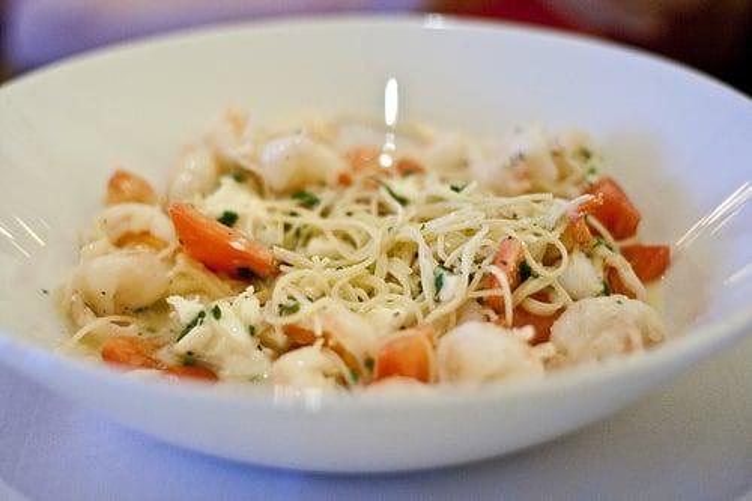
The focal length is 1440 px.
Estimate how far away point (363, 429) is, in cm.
33.6
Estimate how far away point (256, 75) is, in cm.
56.6
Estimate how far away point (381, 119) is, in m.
0.56
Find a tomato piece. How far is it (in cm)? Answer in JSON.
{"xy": [220, 244], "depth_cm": 44.7}
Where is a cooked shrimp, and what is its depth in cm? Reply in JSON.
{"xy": [605, 330], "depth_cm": 40.4}
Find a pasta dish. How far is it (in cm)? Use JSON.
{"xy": [367, 261], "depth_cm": 45.0}
